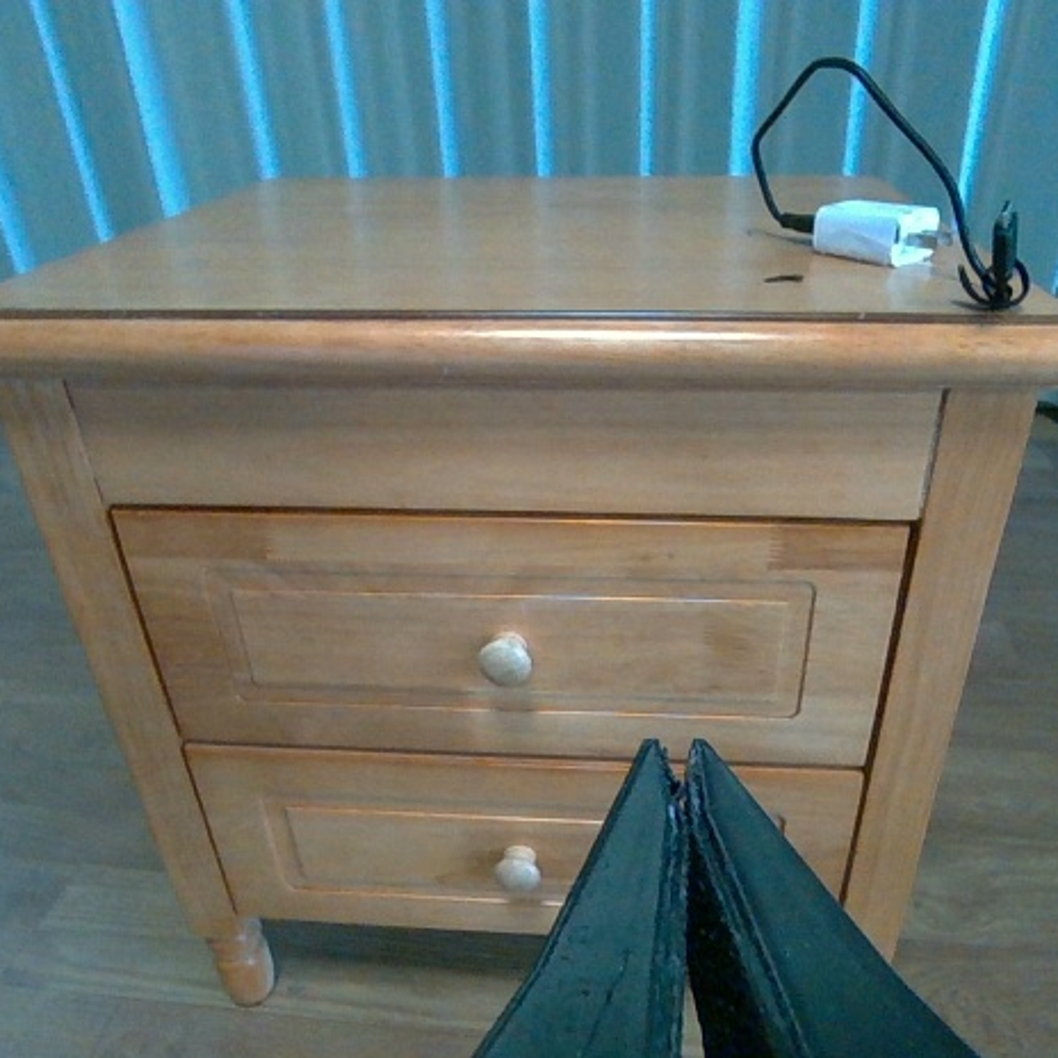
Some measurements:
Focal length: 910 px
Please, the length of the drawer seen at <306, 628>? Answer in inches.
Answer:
Best guess, 14.5 in.
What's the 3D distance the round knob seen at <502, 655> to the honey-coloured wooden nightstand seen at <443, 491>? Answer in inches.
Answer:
I'd say 3.3 in.
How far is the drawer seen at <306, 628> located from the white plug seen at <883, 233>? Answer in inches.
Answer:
Somewhere around 13.1 in.
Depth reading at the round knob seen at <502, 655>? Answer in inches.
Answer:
16.9 in, roughly.
